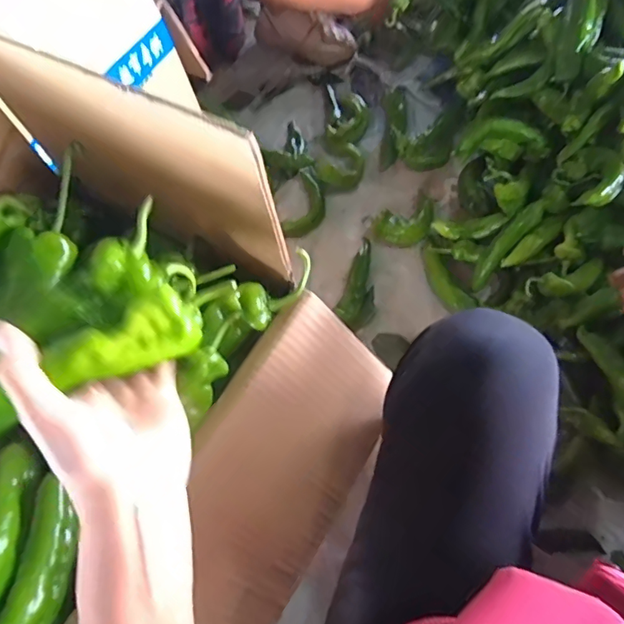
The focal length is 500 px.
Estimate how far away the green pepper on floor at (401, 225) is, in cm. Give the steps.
Opposite edges: (372, 236), (434, 209)
Actual size ≈ 13.0 cm
Size in the image = √((434 − 372)² + (236 − 209)²) = 68 px
Distance = focal length × actual size ÷ size in the image = 500 × 13.0 ÷ 68 = 95.6 cm
